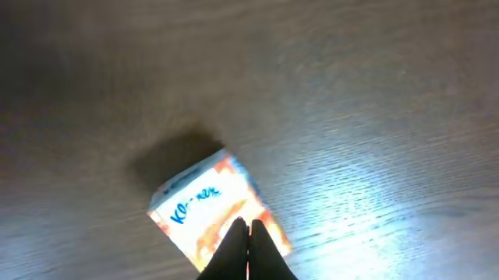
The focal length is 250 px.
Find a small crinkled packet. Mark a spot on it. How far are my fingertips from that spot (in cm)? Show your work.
Where the fingertips would meet: at (246, 232), depth ≈ 9.5 cm
Small crinkled packet: at (208, 195), depth ≈ 13.4 cm
Forward = object depth - fingertip depth = 13.4 - 9.5 = 3.9 cm
Right of the fingertips ≈ -2.0 cm
Down from the fingertips ≈ -0.5 cm
Straight-line distance = sqrt(forward^2 + right^2 + down^2) = sqrt(3.9^2 + (-2.0)^2 + (-0.5)^2) = 4.4 cm
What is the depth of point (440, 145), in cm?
18.4
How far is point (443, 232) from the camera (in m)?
0.203
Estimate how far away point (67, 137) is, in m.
0.143
